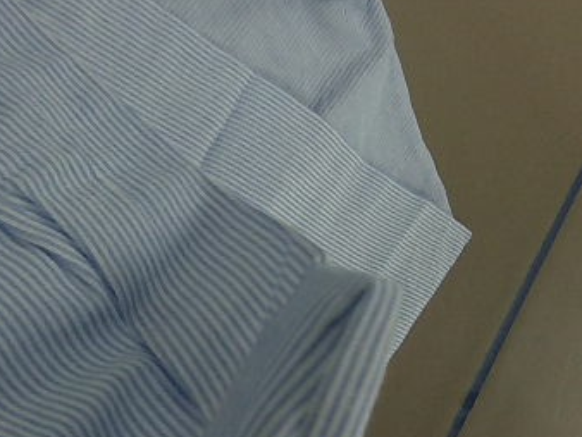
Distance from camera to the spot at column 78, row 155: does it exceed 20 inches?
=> No
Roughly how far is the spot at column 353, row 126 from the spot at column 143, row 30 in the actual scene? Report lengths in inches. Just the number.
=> 5.3
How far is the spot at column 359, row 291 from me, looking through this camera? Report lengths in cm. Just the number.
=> 17.7
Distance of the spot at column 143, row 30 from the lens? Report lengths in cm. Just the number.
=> 32.9
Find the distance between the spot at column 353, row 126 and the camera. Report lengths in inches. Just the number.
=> 16.5
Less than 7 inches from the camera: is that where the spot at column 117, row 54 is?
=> No
